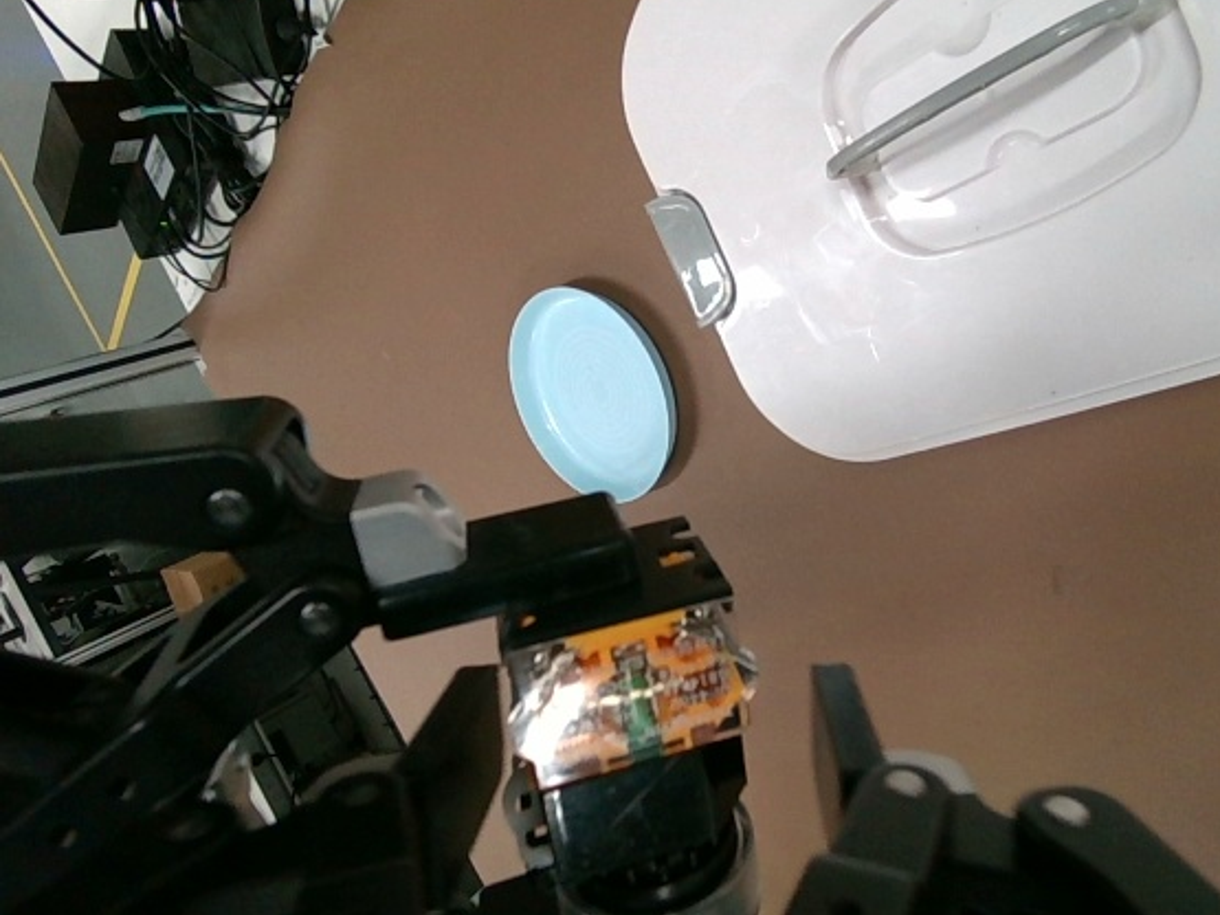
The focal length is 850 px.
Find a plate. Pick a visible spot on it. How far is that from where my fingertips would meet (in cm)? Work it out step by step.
Where the fingertips would meet: at (652, 702), depth ~ 16.4 cm
Plate: at (594, 390), depth ~ 70.9 cm
Ahead = object depth - fingertip depth = 70.9 - 16.4 = 54.5 cm
Right of the fingertips ~ -8.4 cm
Down from the fingertips ~ -6.2 cm
Distance = sqrt(ahead**2 + right**2 + down**2) = sqrt(54.5**2 + (-8.4)**2 + (-6.2)**2) = 55.5 cm
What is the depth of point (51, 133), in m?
1.008
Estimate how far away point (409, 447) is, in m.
0.939
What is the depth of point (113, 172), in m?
1.042
